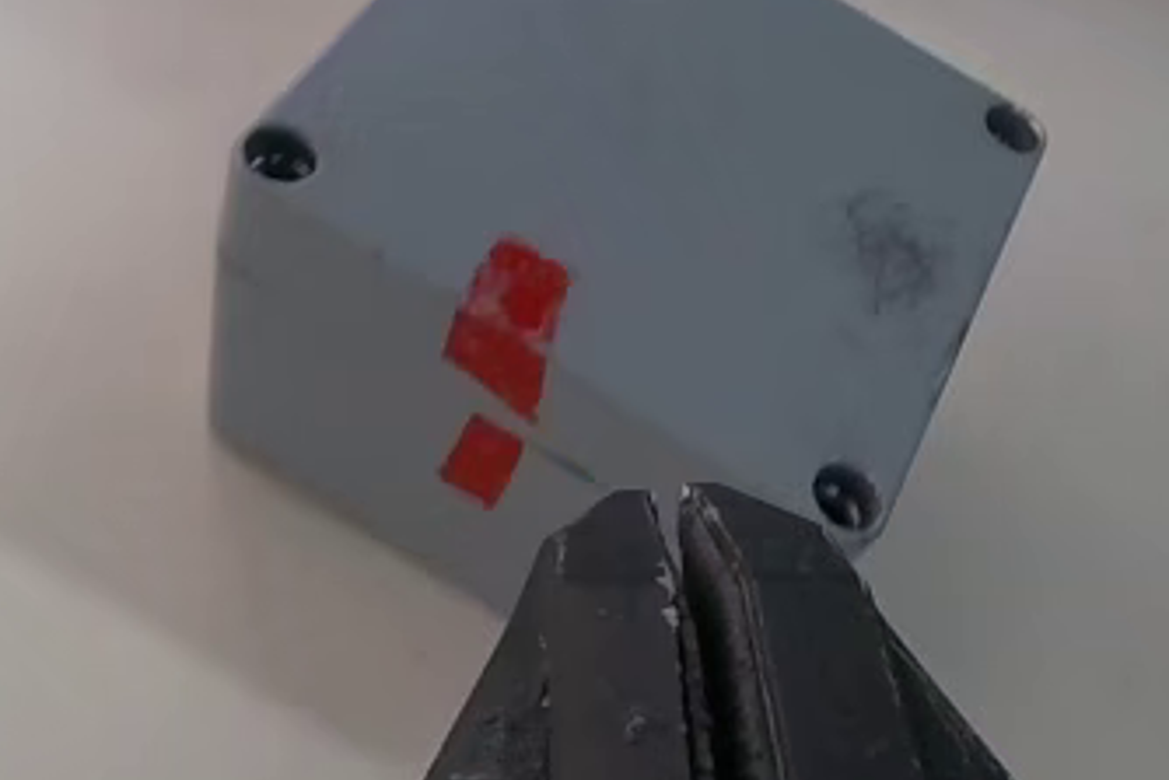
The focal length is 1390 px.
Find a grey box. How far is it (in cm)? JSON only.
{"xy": [603, 148], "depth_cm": 15.5}
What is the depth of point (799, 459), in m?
0.142
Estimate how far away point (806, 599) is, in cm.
7.7
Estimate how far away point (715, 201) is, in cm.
15.6
